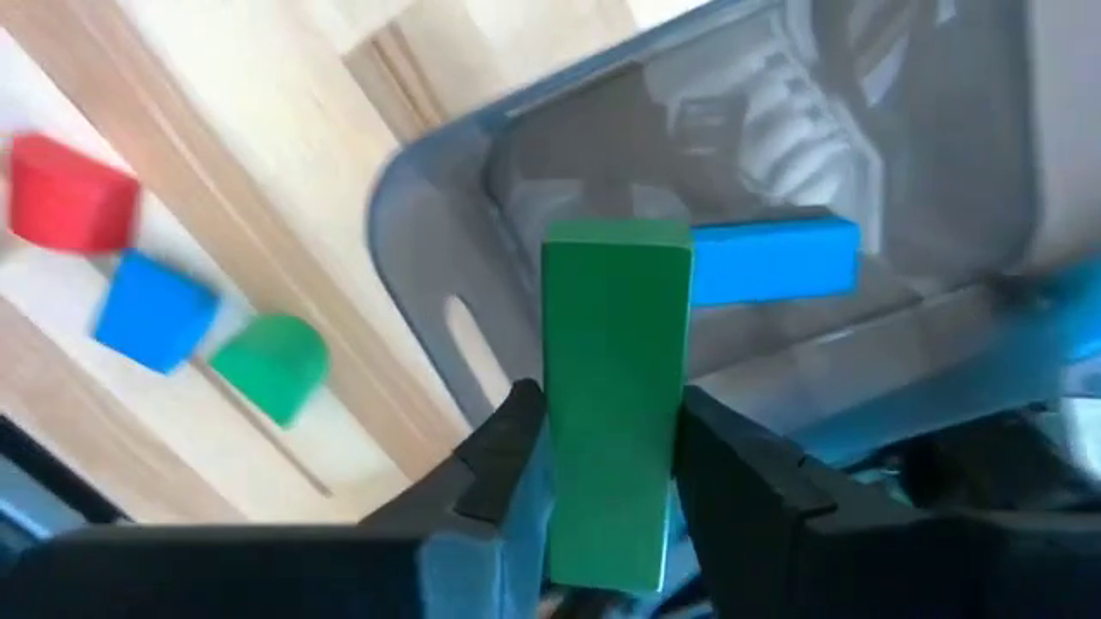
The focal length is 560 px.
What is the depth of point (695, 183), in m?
0.194
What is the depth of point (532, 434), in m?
0.085
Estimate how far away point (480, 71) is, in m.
0.181
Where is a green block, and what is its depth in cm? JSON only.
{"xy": [616, 263], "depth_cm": 8.7}
